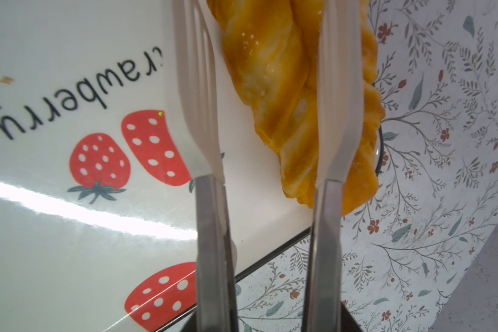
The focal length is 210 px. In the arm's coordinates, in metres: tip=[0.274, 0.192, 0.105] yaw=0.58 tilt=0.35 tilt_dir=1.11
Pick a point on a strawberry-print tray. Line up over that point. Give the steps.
Strawberry-print tray: at (88, 213)
Spot straight below the gripper: (238, 213)
Error right in the image ≈ -0.100 m
Error up in the image ≈ 0.017 m
Image right, in the arm's axes = (cos(yaw), sin(yaw)) = (cos(0.58), sin(0.58)) = (0.836, 0.548)
Image up, in the arm's axes = (-sin(yaw), cos(yaw)) = (-0.548, 0.836)
Move = error right × image right + error up × image up = -0.100 × (0.836, 0.548) + 0.017 × (-0.548, 0.836) = (-0.093, -0.041) m
New position = tip + move = (0.274, 0.192) + (-0.093, -0.041) = (0.181, 0.151) m
Length of the move = √((-0.093)² + (-0.041)²) = 0.102 m
Lined up before the move (within 0.02 m)? 0.102 ≥ 0.02, so no
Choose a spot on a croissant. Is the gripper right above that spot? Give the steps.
Croissant: at (271, 30)
Spot straight below the gripper: (238, 213)
Error right in the image ≈ 0.016 m
Error up in the image ≈ 0.116 m
Image right, in the arm's axes = (cos(yaw), sin(yaw)) = (cos(0.58), sin(0.58)) = (0.836, 0.548)
Image up, in the arm's axes = (-sin(yaw), cos(yaw)) = (-0.548, 0.836)
Move = error right × image right + error up × image up = 0.016 × (0.836, 0.548) + 0.116 × (-0.548, 0.836) = (-0.050, 0.106) m
New position = tip + move = (0.274, 0.192) + (-0.050, 0.106) = (0.224, 0.298) m
Length of the move = √((-0.050)² + 0.106²) = 0.117 m
Lined up (within 0.02 m)? 0.117 ≥ 0.02, so no
